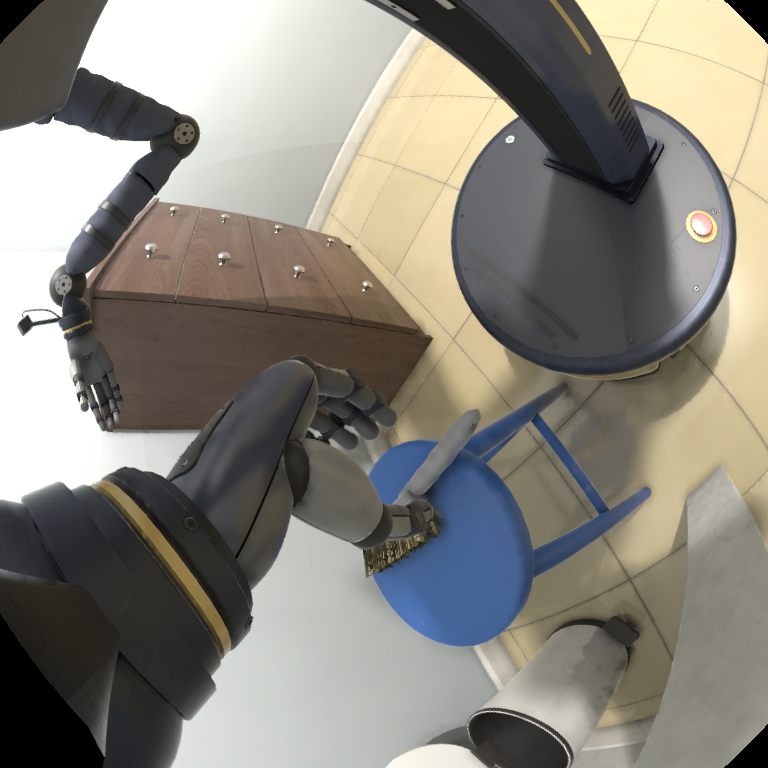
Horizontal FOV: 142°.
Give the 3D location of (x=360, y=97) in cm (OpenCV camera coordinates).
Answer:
(-12.9, -157.0, 117.6)

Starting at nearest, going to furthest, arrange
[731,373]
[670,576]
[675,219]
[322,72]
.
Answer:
[675,219]
[731,373]
[670,576]
[322,72]

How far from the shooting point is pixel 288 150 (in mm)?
1277

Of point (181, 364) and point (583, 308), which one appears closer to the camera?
point (583, 308)

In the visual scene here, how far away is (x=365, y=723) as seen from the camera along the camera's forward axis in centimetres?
38.7

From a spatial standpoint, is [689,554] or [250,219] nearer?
[689,554]

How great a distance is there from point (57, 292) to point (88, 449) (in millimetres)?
517

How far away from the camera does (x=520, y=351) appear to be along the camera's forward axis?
1.490 feet

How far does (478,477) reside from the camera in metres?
0.291

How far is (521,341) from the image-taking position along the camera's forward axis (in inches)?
17.72

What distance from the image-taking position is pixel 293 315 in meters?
0.689

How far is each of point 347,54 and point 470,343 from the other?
167.2 cm

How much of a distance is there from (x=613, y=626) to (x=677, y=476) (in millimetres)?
361

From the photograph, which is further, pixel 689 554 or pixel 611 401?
pixel 611 401

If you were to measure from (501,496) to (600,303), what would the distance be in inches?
11.65

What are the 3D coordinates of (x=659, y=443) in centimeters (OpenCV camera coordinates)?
(54.8, 11.8, 43.5)

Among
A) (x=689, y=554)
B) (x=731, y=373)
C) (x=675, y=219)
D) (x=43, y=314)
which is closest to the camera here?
(x=689, y=554)

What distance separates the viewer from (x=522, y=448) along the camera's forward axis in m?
0.704

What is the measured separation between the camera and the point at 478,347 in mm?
824

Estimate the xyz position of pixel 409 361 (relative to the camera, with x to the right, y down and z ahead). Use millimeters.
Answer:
(83, -73, 996)

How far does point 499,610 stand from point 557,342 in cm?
36.0

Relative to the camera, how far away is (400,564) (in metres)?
0.381

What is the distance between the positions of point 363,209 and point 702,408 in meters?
1.500
